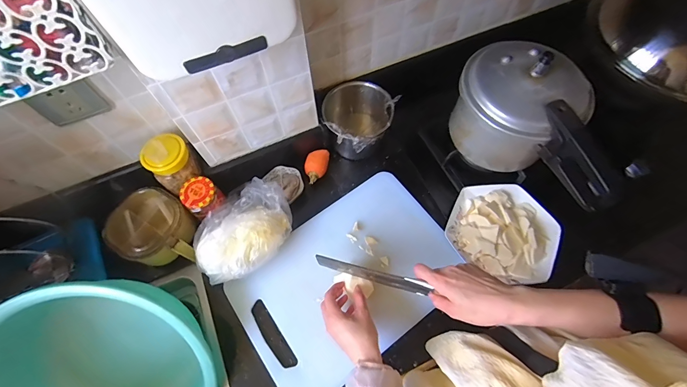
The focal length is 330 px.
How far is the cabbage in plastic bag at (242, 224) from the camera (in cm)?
65.7
